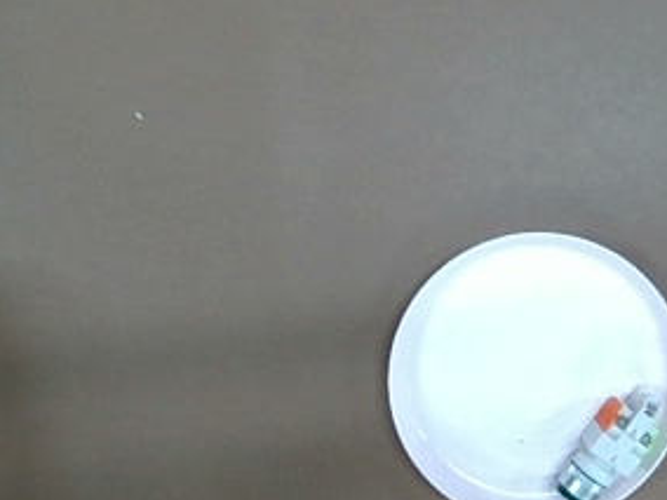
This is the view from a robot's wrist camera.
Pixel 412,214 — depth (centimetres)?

Roughly 57.2 centimetres from the viewpoint.

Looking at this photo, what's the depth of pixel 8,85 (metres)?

Around 0.602 metres.

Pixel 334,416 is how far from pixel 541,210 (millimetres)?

Looks like 186 millimetres.

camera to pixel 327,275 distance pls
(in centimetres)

About 58.0 centimetres.

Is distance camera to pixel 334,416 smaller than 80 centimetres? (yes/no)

Yes

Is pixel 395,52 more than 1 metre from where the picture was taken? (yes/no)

No

